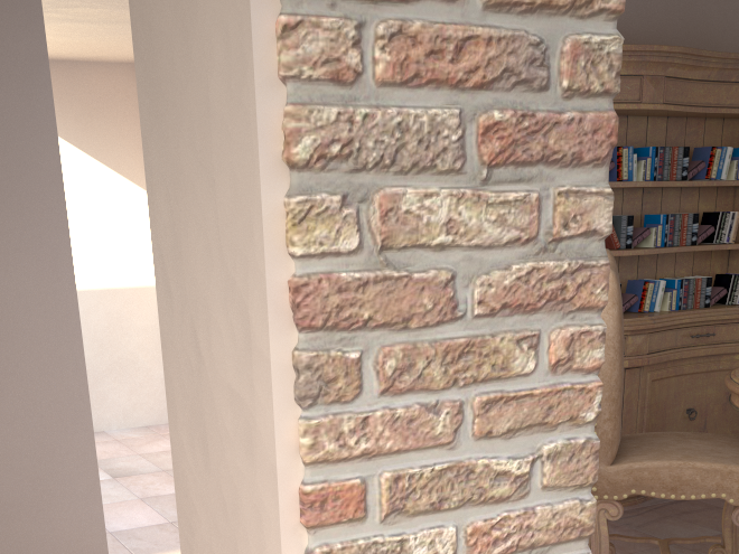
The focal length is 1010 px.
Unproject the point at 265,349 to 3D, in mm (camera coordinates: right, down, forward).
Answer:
(-111, 76, 1115)

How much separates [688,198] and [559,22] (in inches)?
166

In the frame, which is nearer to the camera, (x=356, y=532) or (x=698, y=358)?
(x=356, y=532)

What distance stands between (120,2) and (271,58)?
4.13m

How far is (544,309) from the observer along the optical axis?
4.16ft

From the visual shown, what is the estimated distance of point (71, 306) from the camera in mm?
3878

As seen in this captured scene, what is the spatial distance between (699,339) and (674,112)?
1027mm

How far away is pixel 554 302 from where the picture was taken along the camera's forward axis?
4.17 ft

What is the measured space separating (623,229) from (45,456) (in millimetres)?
2718

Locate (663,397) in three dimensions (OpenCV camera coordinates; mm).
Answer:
(1422, 564, 4960)

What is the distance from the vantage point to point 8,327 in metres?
3.77

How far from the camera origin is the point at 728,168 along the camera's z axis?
512cm

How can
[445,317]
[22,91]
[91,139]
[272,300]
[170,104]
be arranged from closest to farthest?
[272,300], [445,317], [170,104], [22,91], [91,139]

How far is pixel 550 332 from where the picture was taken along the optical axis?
1271 mm

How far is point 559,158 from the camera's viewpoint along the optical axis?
1255 mm

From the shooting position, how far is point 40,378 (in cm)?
383

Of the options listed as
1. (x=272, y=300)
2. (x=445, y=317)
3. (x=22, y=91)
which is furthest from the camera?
(x=22, y=91)

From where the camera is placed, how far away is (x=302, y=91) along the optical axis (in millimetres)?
1107

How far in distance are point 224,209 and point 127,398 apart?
602 centimetres

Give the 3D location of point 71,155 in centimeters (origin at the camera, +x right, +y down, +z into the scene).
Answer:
(-184, -71, 677)

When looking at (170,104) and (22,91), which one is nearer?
(170,104)

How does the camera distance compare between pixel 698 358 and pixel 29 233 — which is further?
pixel 698 358

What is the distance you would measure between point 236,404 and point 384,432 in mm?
181
